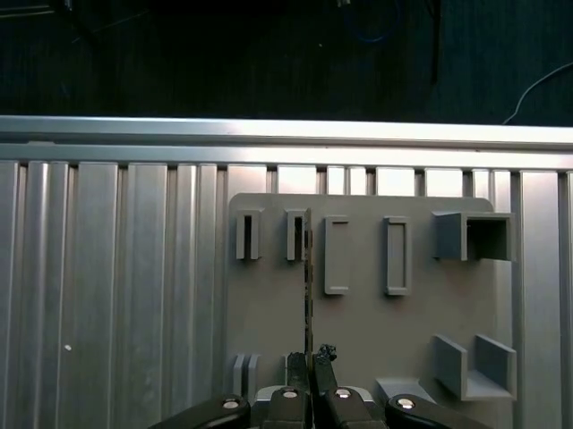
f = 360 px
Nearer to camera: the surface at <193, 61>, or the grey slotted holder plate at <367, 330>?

grey slotted holder plate at <367, 330>

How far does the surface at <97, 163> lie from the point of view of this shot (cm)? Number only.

27.9

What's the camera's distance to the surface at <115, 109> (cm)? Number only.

111.1

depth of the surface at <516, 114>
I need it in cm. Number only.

115.4

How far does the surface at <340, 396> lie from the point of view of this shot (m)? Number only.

0.116

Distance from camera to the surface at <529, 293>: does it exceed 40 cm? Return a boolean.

false

